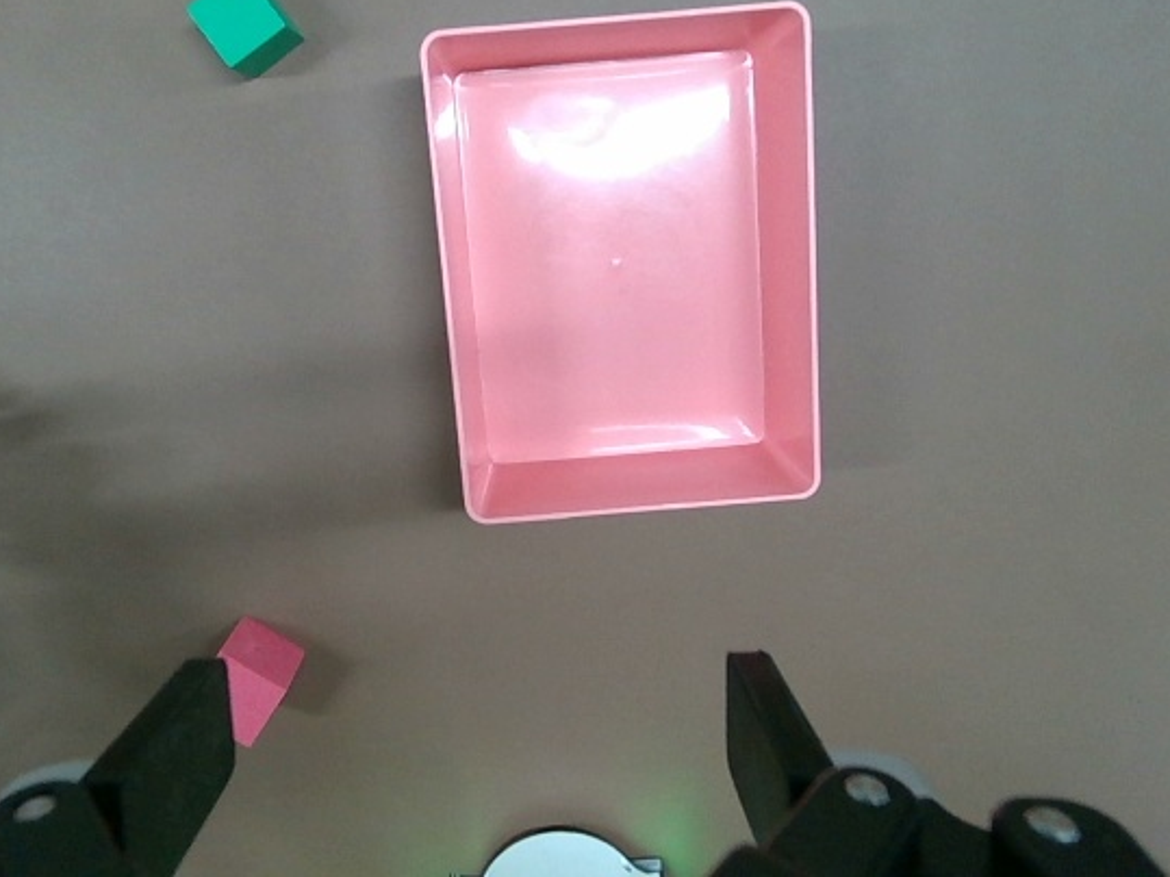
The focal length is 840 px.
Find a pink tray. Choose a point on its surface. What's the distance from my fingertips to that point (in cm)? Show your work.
Where the fingertips would meet: at (478, 665), depth ≈ 16.4 cm
Pink tray: at (791, 248), depth ≈ 56.5 cm
Ahead = object depth - fingertip depth = 56.5 - 16.4 = 40.1 cm
Right of the fingertips ≈ 18.4 cm
Down from the fingertips ≈ -13.4 cm
Straight-line distance = sqrt(ahead^2 + right^2 + down^2) = sqrt(40.1^2 + 18.4^2 + (-13.4)^2) = 46.1 cm
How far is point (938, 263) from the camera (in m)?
0.633
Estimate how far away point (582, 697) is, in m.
0.704
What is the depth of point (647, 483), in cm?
60.7
